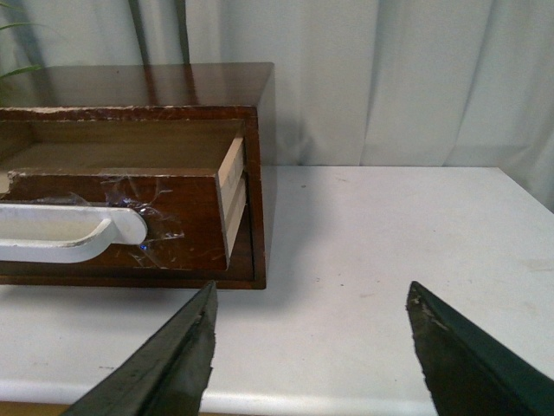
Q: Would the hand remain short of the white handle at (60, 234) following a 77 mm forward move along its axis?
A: Yes
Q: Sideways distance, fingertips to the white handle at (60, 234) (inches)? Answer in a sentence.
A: Measured sideways from the fingers, the position of the white handle at (60, 234) is 6.4 in left.
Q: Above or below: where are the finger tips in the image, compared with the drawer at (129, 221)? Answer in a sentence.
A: The finger tips appear below the drawer at (129, 221) in the image.
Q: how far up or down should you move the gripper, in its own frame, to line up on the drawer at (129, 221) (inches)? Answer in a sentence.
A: The up/down move of the end effector in its own frame that lines it up with the drawer at (129, 221) is 2.1 in down.
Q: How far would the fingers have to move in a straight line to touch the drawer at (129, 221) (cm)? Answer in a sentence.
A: Distance from the claw tips to the drawer at (129, 221) is estimated at 17.3 cm.
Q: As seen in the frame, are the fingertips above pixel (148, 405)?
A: Yes.
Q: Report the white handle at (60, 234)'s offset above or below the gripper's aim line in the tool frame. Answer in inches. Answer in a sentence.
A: The up/down move of the end effector in its own frame that lines it up with the white handle at (60, 234) is 2.6 in down.
